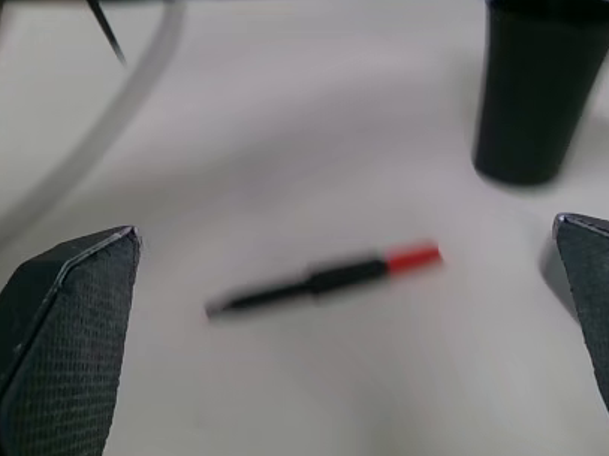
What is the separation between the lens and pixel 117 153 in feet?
1.342

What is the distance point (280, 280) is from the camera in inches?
12.18

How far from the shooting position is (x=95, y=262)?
8.1cm

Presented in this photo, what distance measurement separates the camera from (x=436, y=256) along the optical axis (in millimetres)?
326

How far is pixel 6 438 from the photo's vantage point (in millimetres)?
57

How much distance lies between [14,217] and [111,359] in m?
0.300

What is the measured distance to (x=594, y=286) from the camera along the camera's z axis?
91 millimetres

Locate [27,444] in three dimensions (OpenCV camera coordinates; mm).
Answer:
(-29, 22, 60)

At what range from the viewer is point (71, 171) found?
38.8 cm

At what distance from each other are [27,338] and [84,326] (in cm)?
1.3

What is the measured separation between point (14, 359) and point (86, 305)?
0.055ft

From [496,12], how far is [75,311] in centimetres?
30.8

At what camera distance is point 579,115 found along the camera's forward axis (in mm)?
363

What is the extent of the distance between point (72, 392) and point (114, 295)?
0.020m

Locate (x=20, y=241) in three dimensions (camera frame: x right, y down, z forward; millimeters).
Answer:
(-161, 8, 328)

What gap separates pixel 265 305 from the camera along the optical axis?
0.966ft

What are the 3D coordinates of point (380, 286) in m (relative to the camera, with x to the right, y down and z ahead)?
(0.040, 0.030, 0.310)
